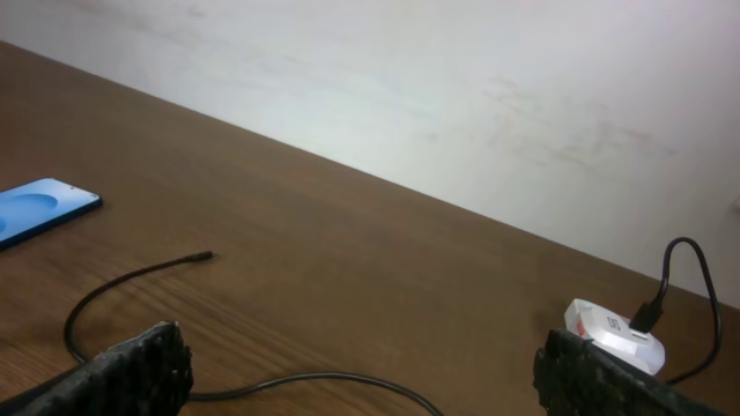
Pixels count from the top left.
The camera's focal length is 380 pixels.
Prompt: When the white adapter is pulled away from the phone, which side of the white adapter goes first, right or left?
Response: Right

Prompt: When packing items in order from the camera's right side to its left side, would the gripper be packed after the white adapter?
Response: Yes

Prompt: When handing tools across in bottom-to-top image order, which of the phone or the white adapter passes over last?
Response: The phone

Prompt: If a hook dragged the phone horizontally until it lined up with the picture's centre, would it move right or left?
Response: Right

